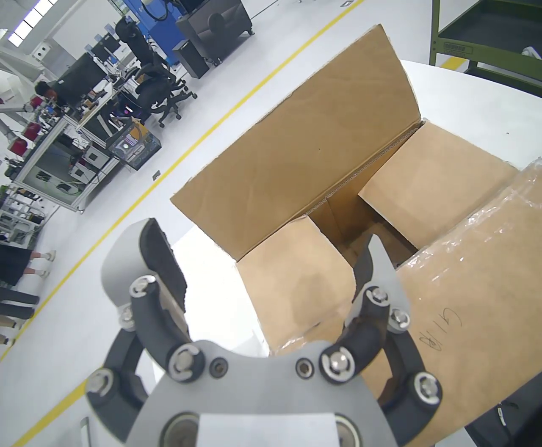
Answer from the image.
Where along the depth axis is the spot at pixel <142, 153>, counting from the camera? Roughly is fine. Answer: 252cm
Which one is less deep in the scene, the spot at pixel <454, 58> or the box seen at <304, 139>? Answer: the box seen at <304, 139>
Check whether the distance from the camera to the spot at pixel <238, 52> is below 130cm. True or false? Answer: false
How far is the spot at pixel <401, 203> from me, looking through this camera? Roughly is fine. Answer: 24cm
Say which is more distant from the camera: the spot at pixel <327, 199> or the spot at pixel <60, 236>. Answer: the spot at pixel <60, 236>
How far from the camera would you say the spot at pixel <420, 203> is? Roughly is fine. Answer: 23cm
